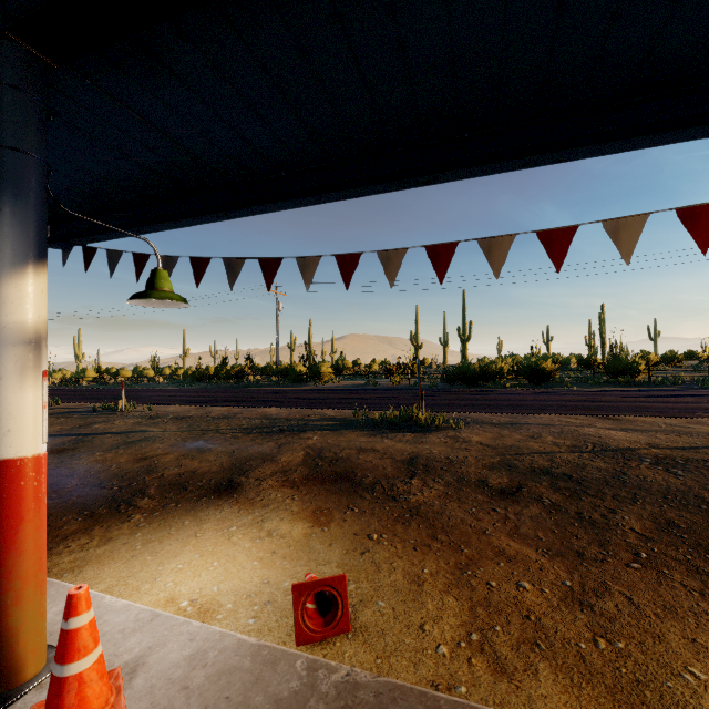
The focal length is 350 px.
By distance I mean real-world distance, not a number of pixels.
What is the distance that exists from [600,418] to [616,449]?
353cm

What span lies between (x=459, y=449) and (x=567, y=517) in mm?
3035

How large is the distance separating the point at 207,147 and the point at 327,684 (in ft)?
14.8

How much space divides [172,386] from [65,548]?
28.6m

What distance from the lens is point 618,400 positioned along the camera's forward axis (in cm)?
1309

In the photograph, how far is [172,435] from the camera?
9.56 meters

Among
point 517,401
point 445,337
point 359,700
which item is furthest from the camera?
point 445,337

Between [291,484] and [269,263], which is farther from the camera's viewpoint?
[291,484]

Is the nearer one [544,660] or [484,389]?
[544,660]

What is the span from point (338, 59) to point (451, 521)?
15.8 feet

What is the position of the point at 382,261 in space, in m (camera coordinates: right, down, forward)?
(0.30, -0.97, 3.72)

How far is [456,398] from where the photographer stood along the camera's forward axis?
15.2 metres

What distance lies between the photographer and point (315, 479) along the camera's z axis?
5965 mm

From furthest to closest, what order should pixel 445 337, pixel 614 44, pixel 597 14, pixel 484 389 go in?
pixel 445 337, pixel 484 389, pixel 614 44, pixel 597 14

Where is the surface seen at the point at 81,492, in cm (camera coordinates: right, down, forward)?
(-443, 224, 575)

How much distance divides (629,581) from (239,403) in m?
14.2

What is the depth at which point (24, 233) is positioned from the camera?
217 centimetres

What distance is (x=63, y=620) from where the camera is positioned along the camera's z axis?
1.90 meters

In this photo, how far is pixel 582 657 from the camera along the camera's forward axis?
2.49 metres

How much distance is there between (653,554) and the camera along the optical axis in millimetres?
3668

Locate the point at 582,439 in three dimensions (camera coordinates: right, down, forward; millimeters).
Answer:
(4979, 1854, 7754)

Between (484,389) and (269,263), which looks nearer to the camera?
(269,263)

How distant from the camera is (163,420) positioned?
12.0 meters
